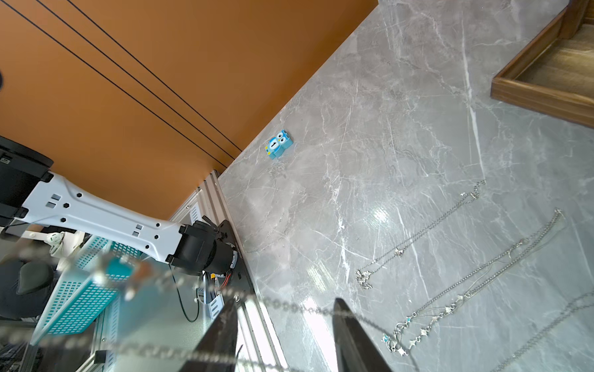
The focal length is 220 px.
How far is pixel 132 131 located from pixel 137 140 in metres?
0.025

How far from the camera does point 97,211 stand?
0.317 m

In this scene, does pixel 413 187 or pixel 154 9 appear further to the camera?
pixel 154 9

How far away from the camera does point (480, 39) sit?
0.427 meters

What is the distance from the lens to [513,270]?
0.274m

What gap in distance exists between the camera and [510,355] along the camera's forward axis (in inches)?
9.75

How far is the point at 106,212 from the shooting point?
1.064ft

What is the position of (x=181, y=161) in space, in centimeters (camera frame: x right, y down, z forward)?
(-34.9, -6.8, 65.4)

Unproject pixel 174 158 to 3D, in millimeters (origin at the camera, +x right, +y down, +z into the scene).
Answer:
(-363, -75, 639)

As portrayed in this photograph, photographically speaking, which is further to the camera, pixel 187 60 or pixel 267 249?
pixel 187 60

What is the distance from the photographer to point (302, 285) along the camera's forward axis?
395 mm

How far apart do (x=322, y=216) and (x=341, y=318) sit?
341 millimetres

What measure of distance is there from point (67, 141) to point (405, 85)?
77.3cm

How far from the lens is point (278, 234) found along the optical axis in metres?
0.473

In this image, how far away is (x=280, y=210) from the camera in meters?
0.497

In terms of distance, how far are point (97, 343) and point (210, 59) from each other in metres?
0.832

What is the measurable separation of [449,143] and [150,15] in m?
0.629

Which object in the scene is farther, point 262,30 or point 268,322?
point 262,30

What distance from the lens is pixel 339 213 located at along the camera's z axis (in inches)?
16.54

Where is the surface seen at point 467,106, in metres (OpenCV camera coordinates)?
(0.282, -0.123, 0.385)

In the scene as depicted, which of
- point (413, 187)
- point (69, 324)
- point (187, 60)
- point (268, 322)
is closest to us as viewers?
point (413, 187)

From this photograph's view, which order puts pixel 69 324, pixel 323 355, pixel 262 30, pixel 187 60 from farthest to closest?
pixel 69 324 → pixel 262 30 → pixel 187 60 → pixel 323 355

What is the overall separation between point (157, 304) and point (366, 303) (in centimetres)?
54.7
